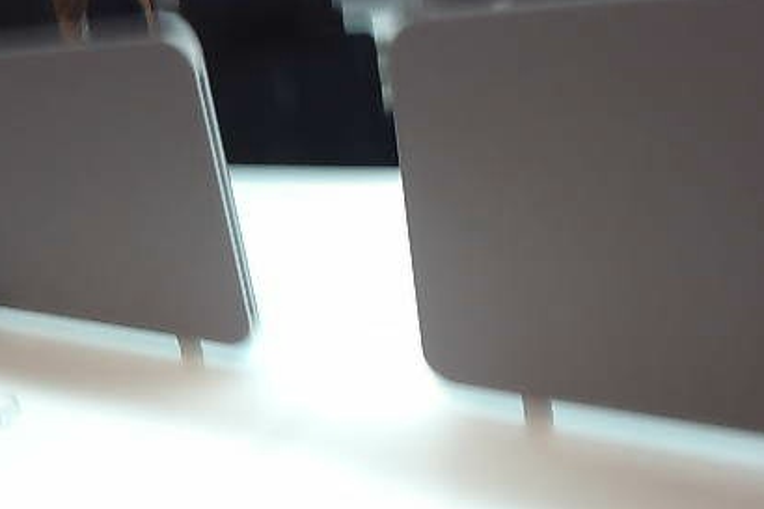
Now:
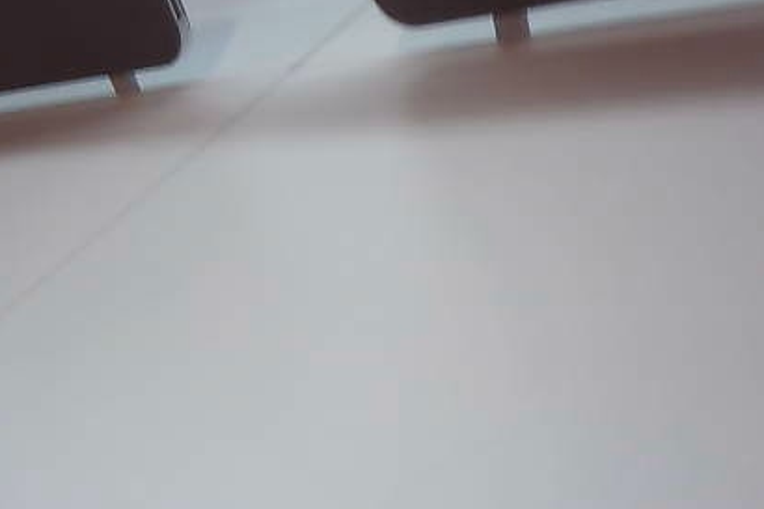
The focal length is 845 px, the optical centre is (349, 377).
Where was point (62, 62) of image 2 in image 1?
[139, 318]
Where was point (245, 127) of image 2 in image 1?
[296, 442]
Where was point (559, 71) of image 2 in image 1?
[576, 475]
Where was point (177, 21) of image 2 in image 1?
[251, 317]
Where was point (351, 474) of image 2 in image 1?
out of view
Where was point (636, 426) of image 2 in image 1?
out of view
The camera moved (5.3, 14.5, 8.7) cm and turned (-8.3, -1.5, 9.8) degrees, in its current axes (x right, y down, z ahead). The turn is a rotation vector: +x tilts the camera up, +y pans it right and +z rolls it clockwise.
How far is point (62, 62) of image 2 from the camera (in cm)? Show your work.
Same point in image 1: (139, 318)
Lens distortion: small
Without the rotation = (139, 318) rotated by (8.3, 1.5, -9.8) degrees = (141, 230)
Parallax in y = 230 - 62 = 168 px
Pixels from centre = 230 - 377 = -147 px
Depth = (focal length × move down - pixels from centre × move ahead) / parallax = (845 × 14.5 - (-147) × 8.7) / 168 = (12252.5 - (-1278.9)) / 168 = 13531.4 / 168 = 80.5 cm
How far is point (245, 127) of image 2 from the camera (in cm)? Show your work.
Same point in image 1: (296, 442)
Lens distortion: small
Without the rotation = (296, 442) rotated by (8.3, 1.5, -9.8) degrees = (320, 326)
Parallax in y = 326 - 127 = 199 px
Pixels from centre = 326 - 377 = -51 px
Depth = (focal length × move down - pixels from centre × move ahead) / parallax = (845 × 14.5 - (-51) × 8.7) / 199 = (12252.5 - (-443.7)) / 199 = 12696.2 / 199 = 63.8 cm
